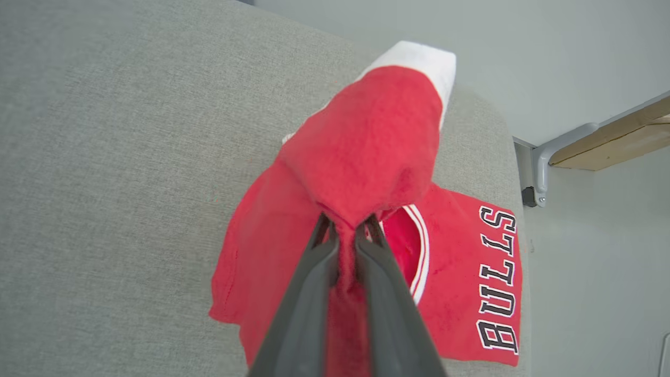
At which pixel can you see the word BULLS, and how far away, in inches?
(497, 280), 10.6 inches
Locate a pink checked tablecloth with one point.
Can't see any pink checked tablecloth
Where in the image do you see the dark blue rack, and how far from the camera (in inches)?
No dark blue rack in this image
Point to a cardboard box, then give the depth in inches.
No cardboard box in this image
